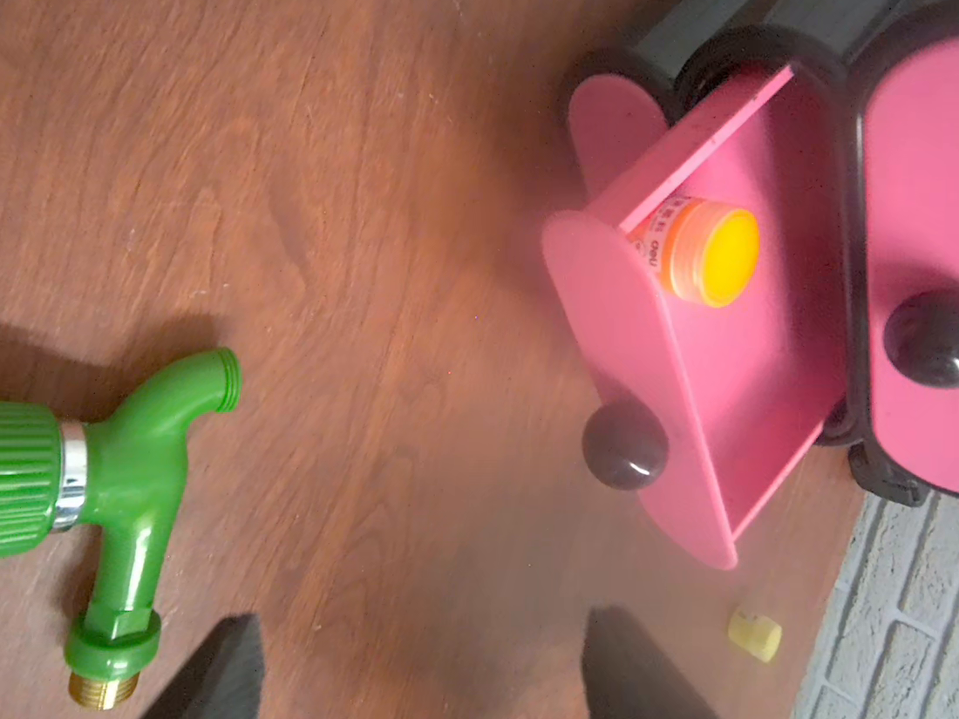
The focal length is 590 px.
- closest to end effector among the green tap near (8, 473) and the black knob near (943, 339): green tap
